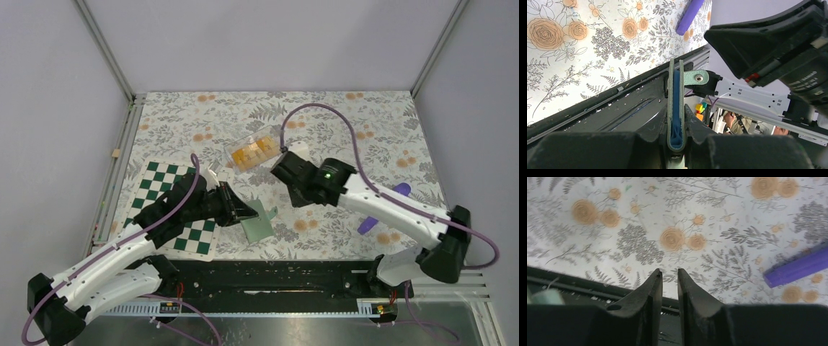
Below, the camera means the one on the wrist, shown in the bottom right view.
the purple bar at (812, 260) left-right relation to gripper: Right
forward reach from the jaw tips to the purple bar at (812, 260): 4.3 in
